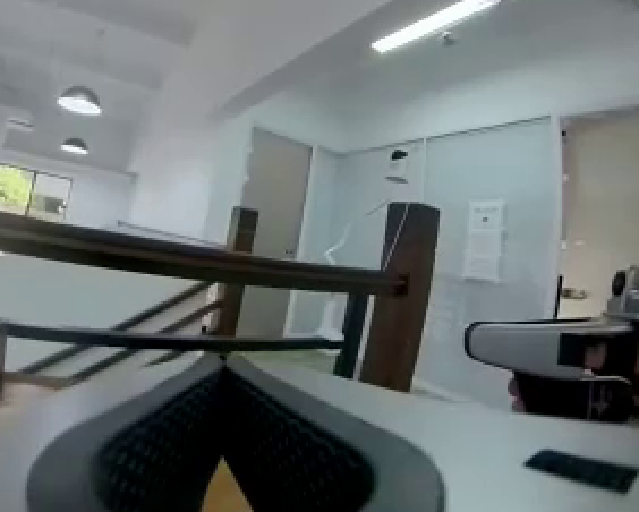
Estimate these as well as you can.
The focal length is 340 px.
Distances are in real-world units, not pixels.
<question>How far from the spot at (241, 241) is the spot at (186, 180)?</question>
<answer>Somewhere around 1.94 m.</answer>
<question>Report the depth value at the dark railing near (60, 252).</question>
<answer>The dark railing near (60, 252) sits about 0.54 m away.</answer>
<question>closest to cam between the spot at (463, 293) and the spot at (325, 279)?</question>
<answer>The spot at (325, 279) is nearer.</answer>
